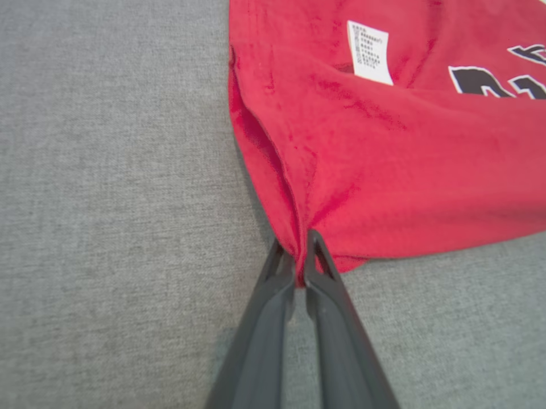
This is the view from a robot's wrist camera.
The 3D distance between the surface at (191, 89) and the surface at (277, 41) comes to 5 centimetres.
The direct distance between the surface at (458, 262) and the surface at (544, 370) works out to 6 centimetres.
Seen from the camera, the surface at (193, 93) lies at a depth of 15 centimetres.
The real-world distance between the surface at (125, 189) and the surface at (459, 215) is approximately 15 centimetres.
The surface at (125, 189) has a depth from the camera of 12 centimetres.
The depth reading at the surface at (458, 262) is 12 centimetres.
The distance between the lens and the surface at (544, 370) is 11 centimetres.
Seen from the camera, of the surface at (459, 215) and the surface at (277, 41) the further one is the surface at (277, 41).
